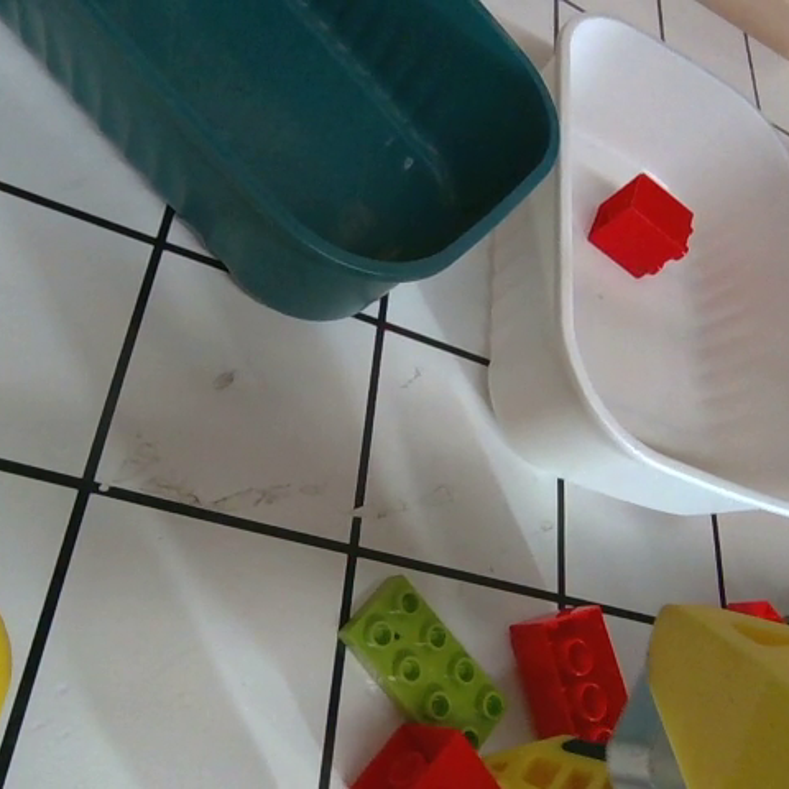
(1) Split the photo with one vertical cut so the green lego near (395, 633) and the red lego near (643, 226) land in different parts: is the green lego near (395, 633) in the left or right part?
Solution: left
(2) Held up as a printed transparency and seen from its printed side, which side of the red lego near (643, 226) would the green lego near (395, 633) be on, right or left?
Solution: left
(3) Would a student be correct in claiming the camera is closer to the red lego near (643, 226) than to the green lego near (395, 633)?
Solution: no
(4) Viewing this photo on a small screen that starts at the top and scrolls down, which of the green lego near (395, 633) or the red lego near (643, 226) comes into view first?
Solution: the red lego
